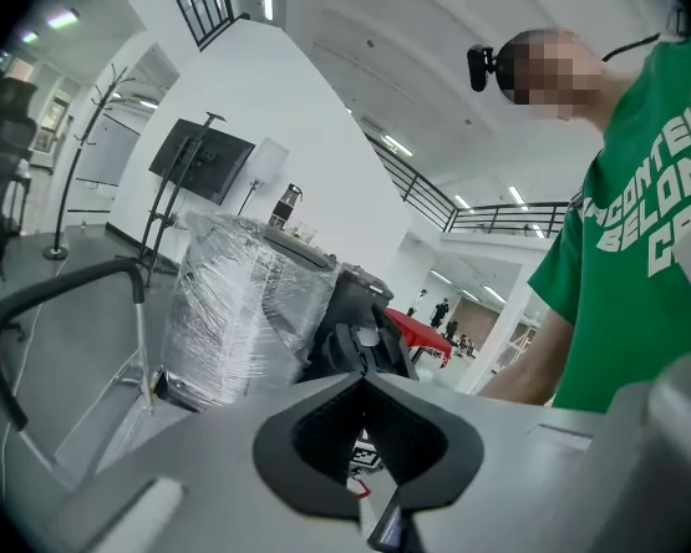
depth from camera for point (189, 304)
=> From where the picture was taken, point (189, 304) is about 24.3 in away.
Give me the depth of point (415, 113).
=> The distance from the camera to point (415, 113) comes out to 177.3 in.
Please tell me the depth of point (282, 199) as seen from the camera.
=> In this image, the depth of point (282, 199) is roughly 37.1 in.
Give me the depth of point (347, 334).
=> Point (347, 334) has a depth from the camera of 44.7 in.
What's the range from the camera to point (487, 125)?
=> Point (487, 125) sits 132.7 in from the camera.
